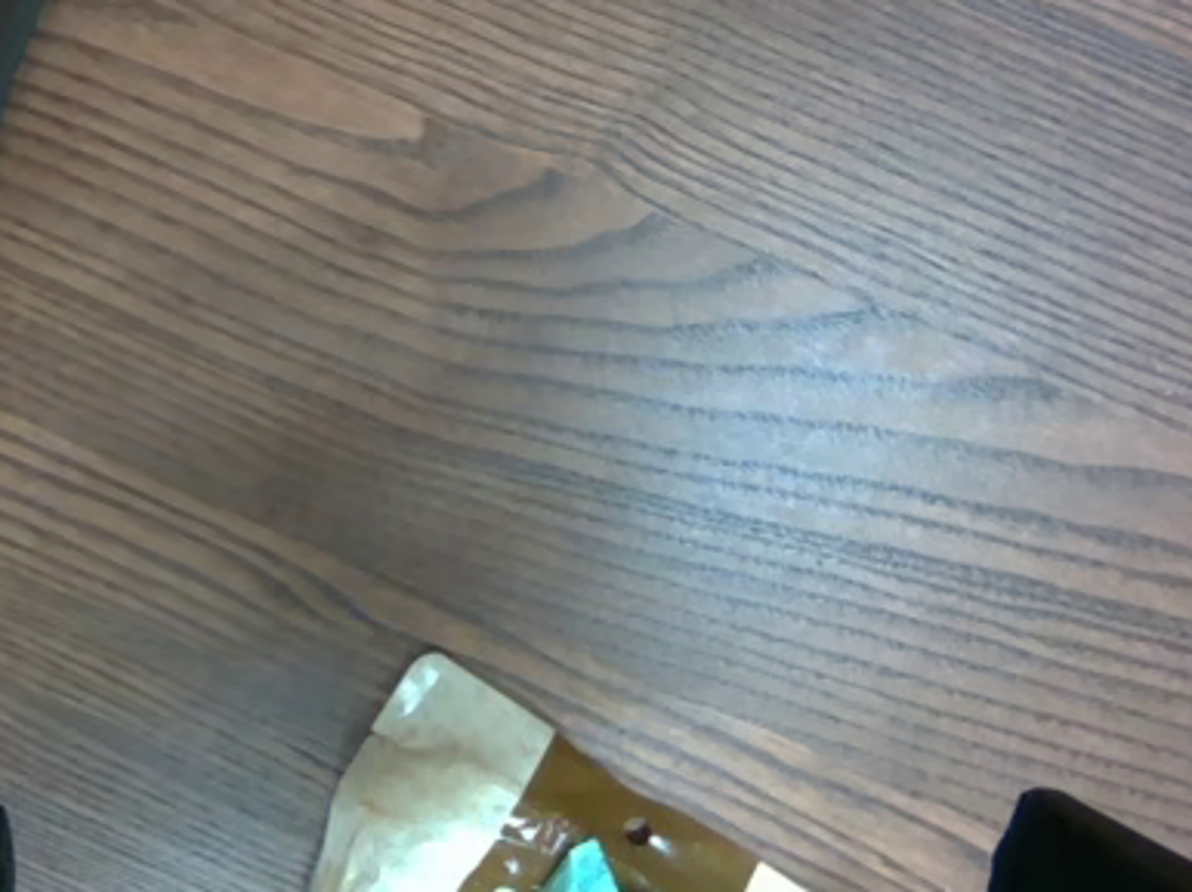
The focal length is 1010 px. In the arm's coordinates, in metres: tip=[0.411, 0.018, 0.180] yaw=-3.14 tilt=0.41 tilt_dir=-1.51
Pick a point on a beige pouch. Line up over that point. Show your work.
Beige pouch: at (477, 794)
Spot straight below the gripper: (491, 578)
Gap right in the picture ≈ -0.003 m
Gap up in the picture ≈ -0.056 m
Picture right, in the arm's axes = (cos(yaw), sin(yaw)) = (cos(-3.14), sin(-3.14)) = (-1.000, -0.002)
Picture up, in the arm's axes = (-sin(yaw), cos(yaw)) = (0.002, -1.000)
Move = gap right × picture right + gap up × picture up = -0.003 × (-1.000, -0.002) + (-0.056) × (0.002, -1.000) = (0.003, 0.056) m
Target = tip + move = (0.411, 0.018) + (0.003, 0.056) = (0.414, 0.074) m
Length of the move = √(0.003² + 0.056²) = 0.056 m
Lined up before the move (within 0.02 m)? 0.056 ≥ 0.02, so no
